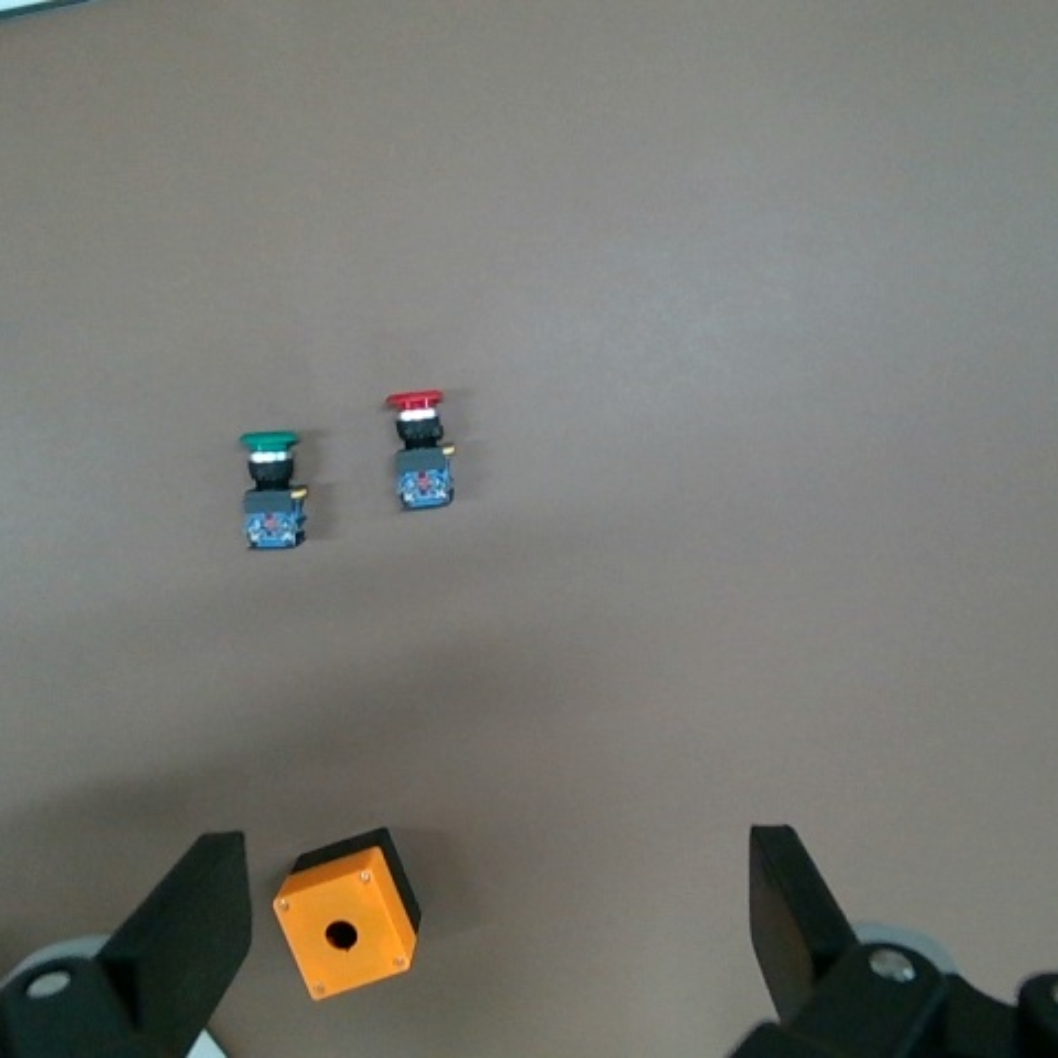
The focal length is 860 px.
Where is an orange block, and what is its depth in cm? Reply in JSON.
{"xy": [347, 909], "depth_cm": 57.1}
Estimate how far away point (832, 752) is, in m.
0.626
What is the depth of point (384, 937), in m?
0.575
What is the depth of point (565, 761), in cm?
62.5
